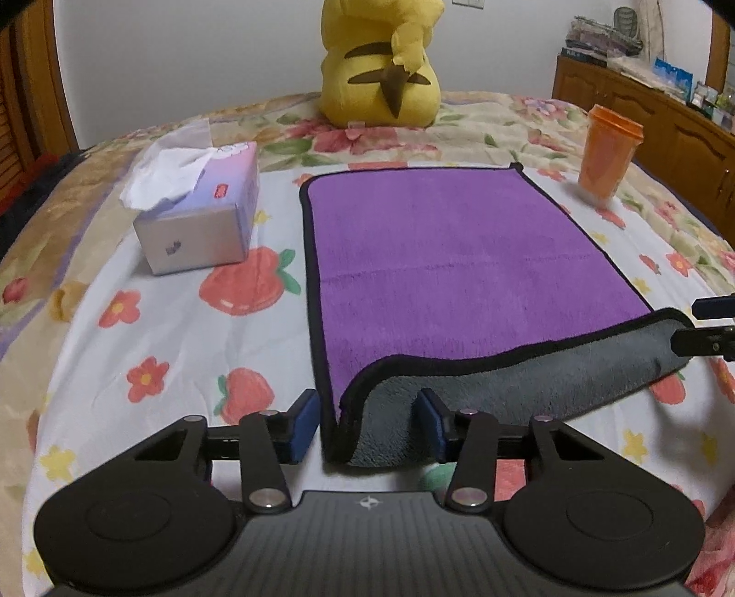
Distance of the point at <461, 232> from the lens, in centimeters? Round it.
29 centimeters
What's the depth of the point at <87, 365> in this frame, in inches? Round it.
7 inches
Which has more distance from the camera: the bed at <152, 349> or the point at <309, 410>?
the bed at <152, 349>
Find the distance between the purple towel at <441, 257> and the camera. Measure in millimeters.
265 millimeters
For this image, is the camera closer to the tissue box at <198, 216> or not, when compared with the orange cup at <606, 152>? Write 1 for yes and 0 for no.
1
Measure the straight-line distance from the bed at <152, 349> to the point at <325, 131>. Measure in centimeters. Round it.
52 centimeters
